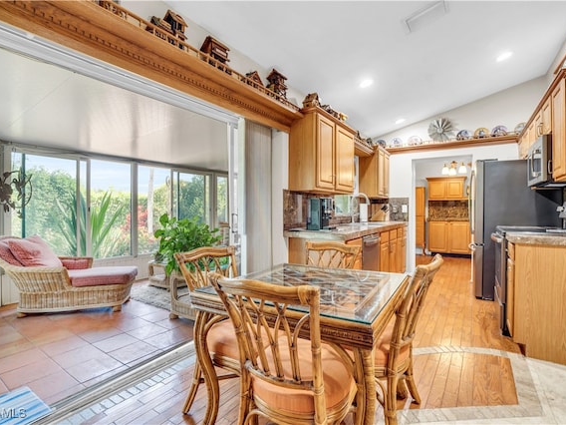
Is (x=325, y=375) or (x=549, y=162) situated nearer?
(x=325, y=375)

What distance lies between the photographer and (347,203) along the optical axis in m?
5.01

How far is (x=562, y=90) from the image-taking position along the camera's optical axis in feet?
7.78

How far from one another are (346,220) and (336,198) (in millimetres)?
453

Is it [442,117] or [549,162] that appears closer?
[549,162]

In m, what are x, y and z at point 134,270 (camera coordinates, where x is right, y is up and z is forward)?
(-1.86, -0.73, 3.63)

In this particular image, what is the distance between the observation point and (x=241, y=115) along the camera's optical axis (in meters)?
2.54

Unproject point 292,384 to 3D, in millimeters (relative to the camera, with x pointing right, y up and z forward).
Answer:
(32, -604, 1040)

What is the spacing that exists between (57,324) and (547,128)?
17.2ft

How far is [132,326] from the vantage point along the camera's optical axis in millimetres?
2995

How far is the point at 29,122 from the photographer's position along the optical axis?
3.20m

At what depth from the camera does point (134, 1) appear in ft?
5.62

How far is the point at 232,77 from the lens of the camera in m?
2.19

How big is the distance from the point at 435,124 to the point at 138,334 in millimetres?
5794

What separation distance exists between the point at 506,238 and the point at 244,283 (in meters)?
2.56

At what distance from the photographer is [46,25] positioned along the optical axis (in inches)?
51.8

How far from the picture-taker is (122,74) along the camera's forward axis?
71.6 inches

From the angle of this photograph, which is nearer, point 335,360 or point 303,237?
point 335,360

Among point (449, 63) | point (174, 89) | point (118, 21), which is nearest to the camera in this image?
point (118, 21)

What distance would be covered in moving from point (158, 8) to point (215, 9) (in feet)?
1.28

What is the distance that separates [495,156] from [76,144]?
21.8ft

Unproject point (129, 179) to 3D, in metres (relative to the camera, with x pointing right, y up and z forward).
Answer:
(-2.73, 0.59, 5.17)

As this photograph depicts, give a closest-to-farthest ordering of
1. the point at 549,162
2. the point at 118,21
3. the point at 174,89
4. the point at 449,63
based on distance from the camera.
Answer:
the point at 118,21, the point at 174,89, the point at 549,162, the point at 449,63
